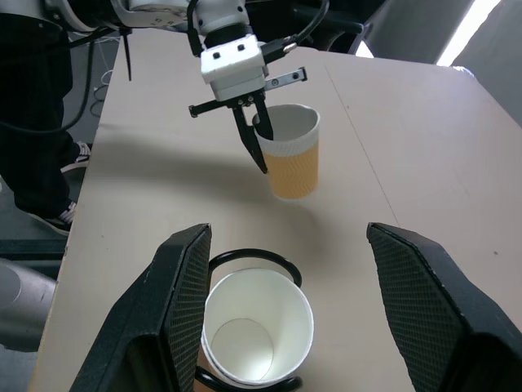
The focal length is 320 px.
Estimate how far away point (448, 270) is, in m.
0.07
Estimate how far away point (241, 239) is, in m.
0.36
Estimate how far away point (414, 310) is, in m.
0.07
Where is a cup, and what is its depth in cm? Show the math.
Pixel: (290, 155)
Opposite edges: (286, 104), (286, 198)
Apparent span = 198 - 104 = 94 px
Physical span: about 10.2 cm
Depth = focal length * physical span / apparent span = 320 * 10.2 / 94 = 34.7 cm
